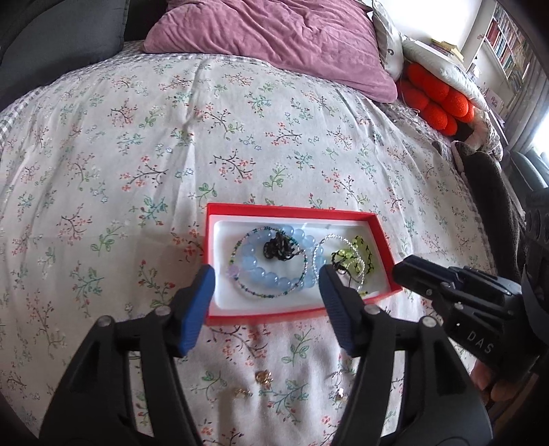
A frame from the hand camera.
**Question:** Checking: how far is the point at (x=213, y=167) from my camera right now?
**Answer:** 24.9 cm

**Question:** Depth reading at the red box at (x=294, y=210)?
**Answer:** 18.7 cm

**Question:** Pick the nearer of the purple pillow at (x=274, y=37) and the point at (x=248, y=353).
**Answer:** the point at (x=248, y=353)

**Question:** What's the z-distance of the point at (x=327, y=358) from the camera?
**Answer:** 16.7 cm

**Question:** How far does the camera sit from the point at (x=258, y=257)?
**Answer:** 16.9 cm

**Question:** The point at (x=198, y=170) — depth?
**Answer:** 24.1 cm

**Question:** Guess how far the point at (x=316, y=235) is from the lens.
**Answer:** 19.5 cm

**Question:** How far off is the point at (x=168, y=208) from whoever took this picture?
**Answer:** 20.7 cm

